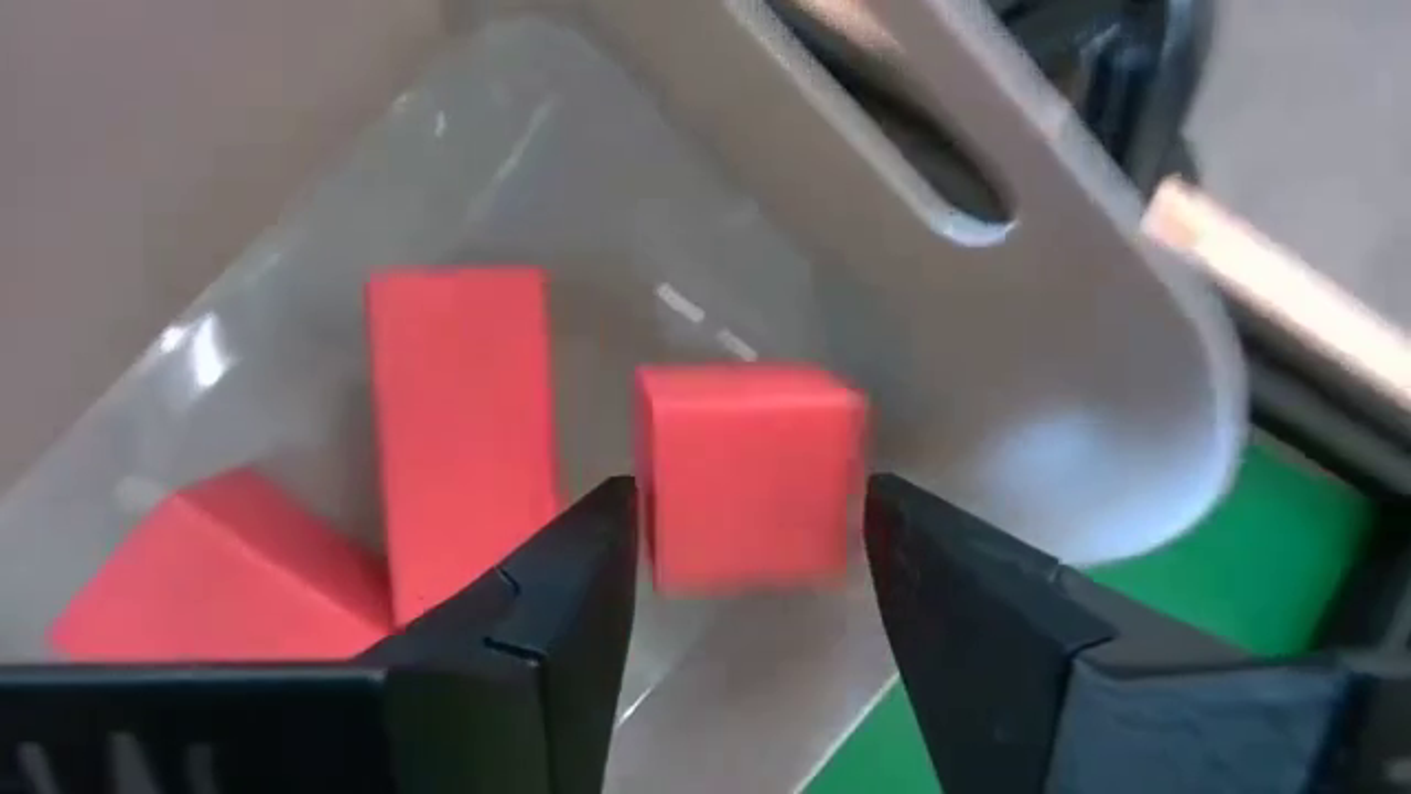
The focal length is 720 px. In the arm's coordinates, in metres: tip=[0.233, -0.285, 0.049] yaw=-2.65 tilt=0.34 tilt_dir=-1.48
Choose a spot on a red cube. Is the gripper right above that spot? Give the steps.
Red cube: at (750, 475)
Spot straight below the gripper: (771, 511)
Gap right in the picture ~ -0.005 m
Gap up in the picture ~ 0.006 m
Picture right, in the arm's axes = (cos(yaw), sin(yaw)) = (cos(-2.65), sin(-2.65)) = (-0.882, -0.472)
Picture up, in the arm's axes = (-sin(yaw), cos(yaw)) = (0.472, -0.882)
Move = gap right * picture right + gap up * picture up = -0.005 * (-0.882, -0.472) + 0.006 * (0.472, -0.882) = (0.007, -0.003) m
Goal = tip + move = (0.233, -0.285) + (0.007, -0.003) = (0.240, -0.288) m
Length of the move = sqrt(0.007**2 + (-0.003)**2) = 0.008 m
Lined up (within 0.02 m)? 0.008 < 0.02, so yes
